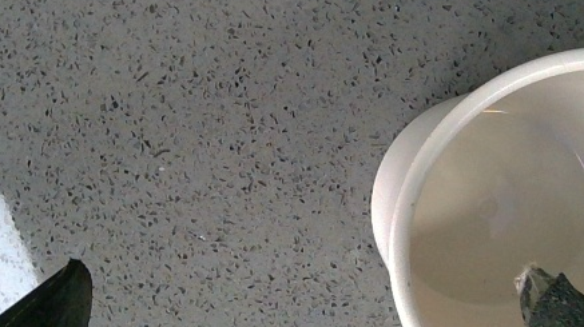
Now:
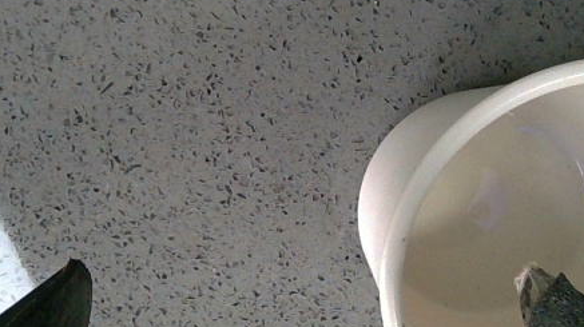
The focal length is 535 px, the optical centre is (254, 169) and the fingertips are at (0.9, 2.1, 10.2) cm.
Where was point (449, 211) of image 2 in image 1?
[458, 207]
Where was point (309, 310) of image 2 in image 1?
[320, 296]
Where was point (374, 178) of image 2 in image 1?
[386, 170]
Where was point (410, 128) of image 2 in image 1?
[420, 123]
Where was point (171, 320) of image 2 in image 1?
[189, 299]
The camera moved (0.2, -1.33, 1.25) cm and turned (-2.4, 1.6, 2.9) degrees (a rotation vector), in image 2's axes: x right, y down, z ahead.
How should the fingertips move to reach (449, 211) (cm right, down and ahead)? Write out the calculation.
Same point in image 1: (458, 207)
Lens distortion: small
Corrected for the turn = (458, 207) rotated by (2.4, -1.6, -2.9) degrees = (442, 174)
Disparity in y = 174 - 211 = -37 px
Pixels from centre = 174 - 169 = 5 px
Depth = (focal length * move down - pixels from centre * move ahead) / disparity = (535 * (-1.33) - 5 * 1.25) / (-37) = (-711.55 - 6.25) / (-37) = -717.8 / (-37) = 19.4 cm
Right of the camera = (x - centre x) * depth / focal length = (449 - 254) * 19.4 / 535 = 7.1 cm
Down from the camera = (y - centre y) * depth / focal length = (211 - 169) * 19.4 / 535 = 1.5 cm
From the fingertips = (right, down, depth) - fingertips = (7.1, 1.5, 19.4) - (0.9, 2.1, 10.2) = (6.2, -0.6, 9.2) cm
Between the fingers? no
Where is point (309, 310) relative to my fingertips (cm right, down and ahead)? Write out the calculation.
Same point in image 1: (320, 296)
Lens distortion: small
Corrected for the turn = (320, 296) rotated by (2.4, -1.6, -2.9) degrees = (310, 269)
Disparity in y = 269 - 310 = -41 px
Pixels from centre = 269 - 169 = 100 px
Depth = (focal length * move down - pixels from centre * move ahead) / disparity = (535 * (-1.33) - 100 * 1.25) / (-41) = (-711.55 - 125) / (-41) = -836.55 / (-41) = 20.4 cm
Right of the camera = (x - centre x) * depth / focal length = (309 - 254) * 20.4 / 535 = 2.1 cm
Down from the camera = (y - centre y) * depth / focal length = (310 - 169) * 20.4 / 535 = 5.4 cm
From the fingertips = (right, down, depth) - fingertips = (2.1, 5.4, 20.4) - (0.9, 2.1, 10.2) = (1.2, 3.3, 10.2) cm
Between the fingers? no
